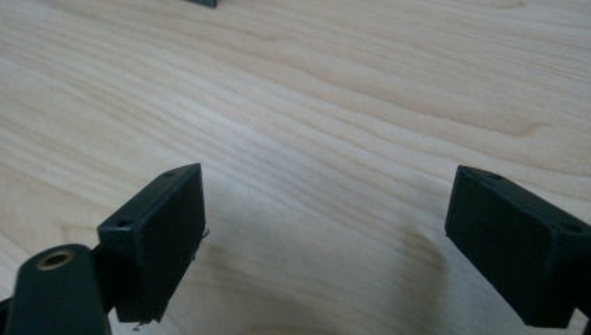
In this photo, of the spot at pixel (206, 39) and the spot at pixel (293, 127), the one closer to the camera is the spot at pixel (293, 127).
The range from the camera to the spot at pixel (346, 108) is 14.2 cm.
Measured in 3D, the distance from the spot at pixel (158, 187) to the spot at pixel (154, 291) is 2.4 cm.
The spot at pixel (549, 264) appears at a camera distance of 6.0 cm.
